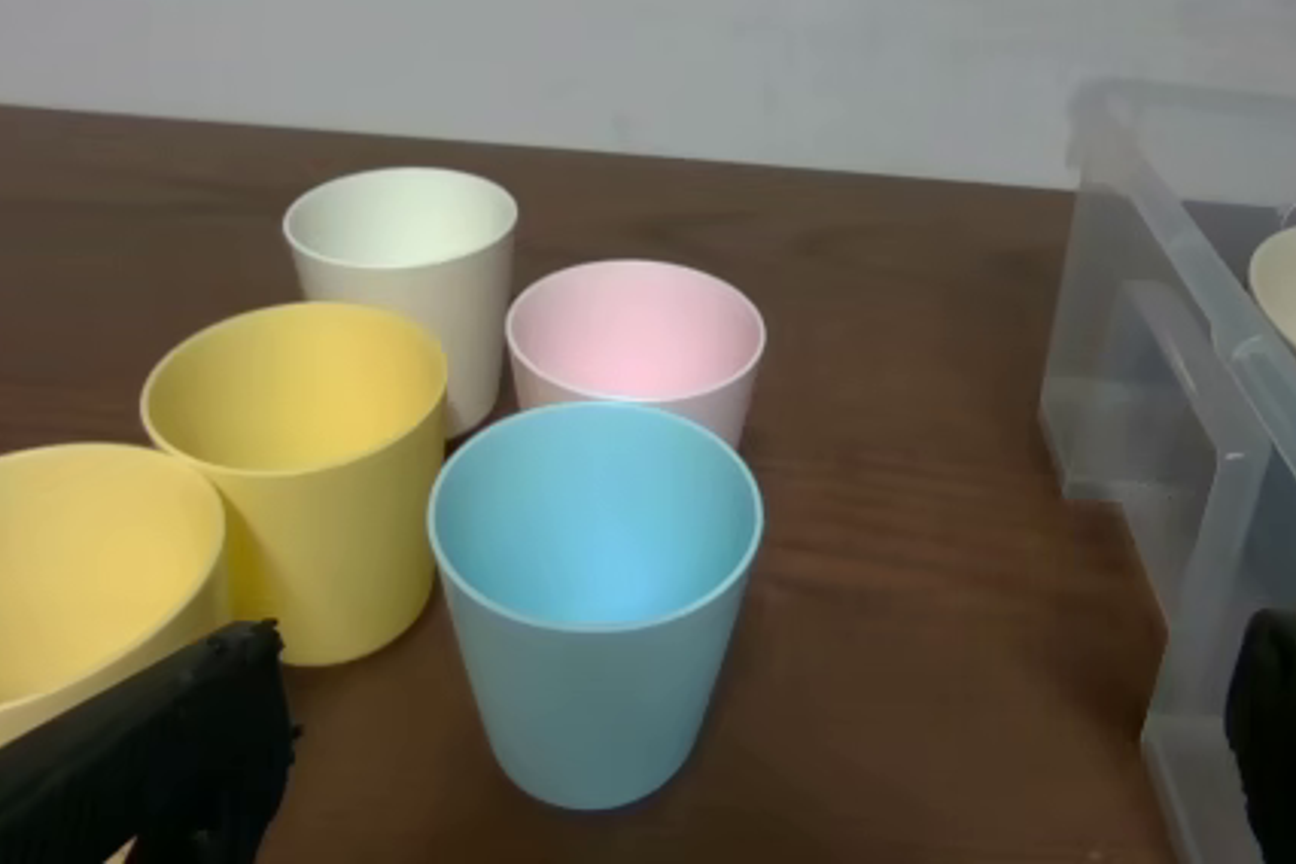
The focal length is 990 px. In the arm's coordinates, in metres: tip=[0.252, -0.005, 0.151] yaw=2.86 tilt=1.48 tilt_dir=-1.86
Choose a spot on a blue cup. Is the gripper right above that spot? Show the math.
Blue cup: at (597, 591)
Going straight down, the gripper lands: below the picture
Gap right in the picture ≈ -0.025 m
Gap up in the picture ≈ 0.138 m
Picture right, in the arm's axes = (cos(yaw), sin(yaw)) = (cos(2.86), sin(2.86)) = (-0.961, 0.278)
Picture up, in the arm's axes = (-sin(yaw), cos(yaw)) = (-0.278, -0.961)
Move = gap right × picture right + gap up × picture up = -0.025 × (-0.961, 0.278) + 0.138 × (-0.278, -0.961) = (-0.014, -0.140) m
New position = tip + move = (0.252, -0.005) + (-0.014, -0.140) = (0.238, -0.145) m
Distance to move = √((-0.014)² + (-0.140)²) = 0.141 m
Lined up (within 0.02 m)? 0.141 ≥ 0.02, so no
